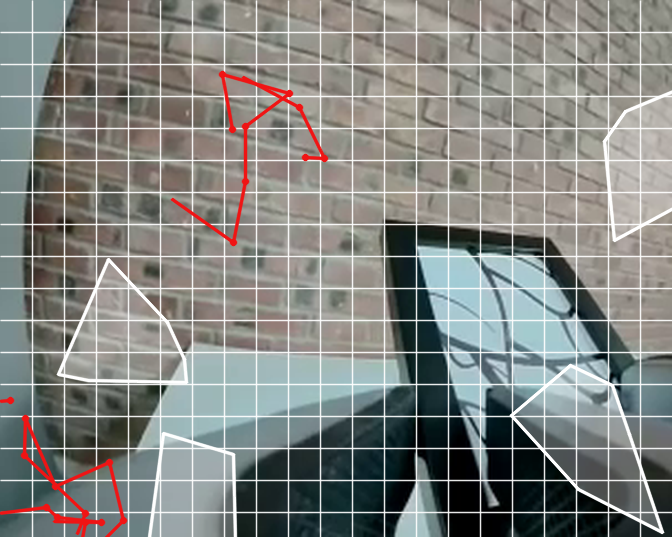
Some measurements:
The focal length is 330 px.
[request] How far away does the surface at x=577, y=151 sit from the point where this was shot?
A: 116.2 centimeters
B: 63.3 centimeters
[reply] B
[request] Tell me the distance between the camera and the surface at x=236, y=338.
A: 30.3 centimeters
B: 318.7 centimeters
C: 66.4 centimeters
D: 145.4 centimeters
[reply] C
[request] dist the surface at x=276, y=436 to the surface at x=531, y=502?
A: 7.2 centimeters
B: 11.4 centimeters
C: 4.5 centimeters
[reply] A
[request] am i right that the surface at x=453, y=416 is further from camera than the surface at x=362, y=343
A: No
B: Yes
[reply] A
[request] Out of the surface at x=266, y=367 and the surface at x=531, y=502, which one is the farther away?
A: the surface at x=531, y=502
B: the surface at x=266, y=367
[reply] B
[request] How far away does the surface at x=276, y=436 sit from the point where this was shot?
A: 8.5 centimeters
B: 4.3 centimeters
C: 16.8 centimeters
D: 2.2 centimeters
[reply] A
